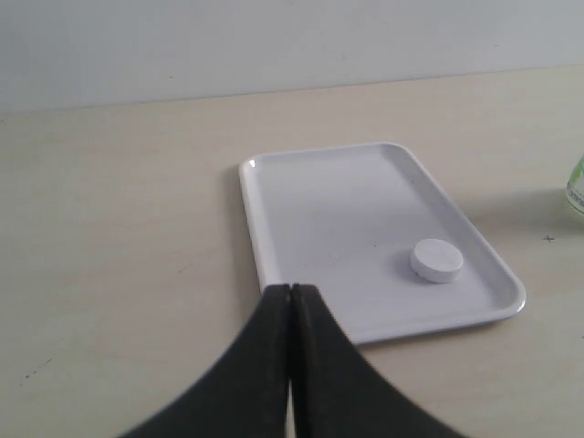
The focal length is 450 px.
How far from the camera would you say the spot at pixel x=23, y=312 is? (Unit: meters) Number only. 0.345
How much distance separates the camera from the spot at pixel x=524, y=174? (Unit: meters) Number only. 0.495
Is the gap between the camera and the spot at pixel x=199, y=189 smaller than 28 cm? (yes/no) no
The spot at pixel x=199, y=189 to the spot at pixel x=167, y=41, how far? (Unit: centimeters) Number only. 25.4
